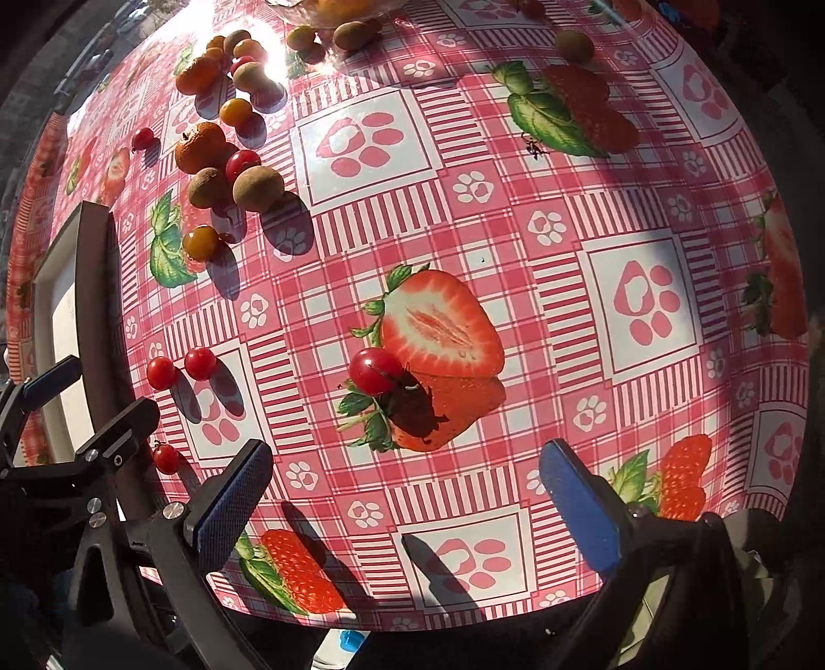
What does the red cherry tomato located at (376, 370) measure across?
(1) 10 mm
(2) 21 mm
2
